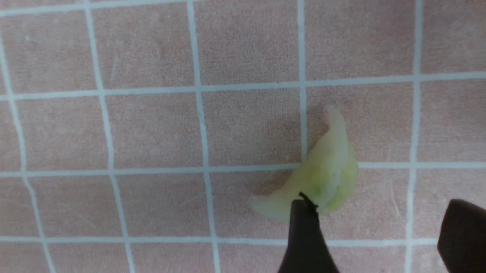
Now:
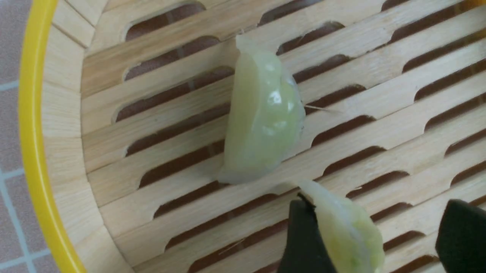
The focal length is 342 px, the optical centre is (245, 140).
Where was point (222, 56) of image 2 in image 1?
moved
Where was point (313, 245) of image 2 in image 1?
on the gripper
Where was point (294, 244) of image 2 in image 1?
on the gripper
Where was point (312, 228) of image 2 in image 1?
on the gripper
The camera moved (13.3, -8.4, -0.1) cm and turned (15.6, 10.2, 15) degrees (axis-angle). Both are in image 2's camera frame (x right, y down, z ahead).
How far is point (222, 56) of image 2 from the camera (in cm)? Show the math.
Match in image 1: it moved, so can't triangulate
Estimated depth ~ 14.9 cm
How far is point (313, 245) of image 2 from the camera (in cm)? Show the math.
Match in image 1: it moves with the camera, so can't triangulate
Estimated depth ~ 8.9 cm
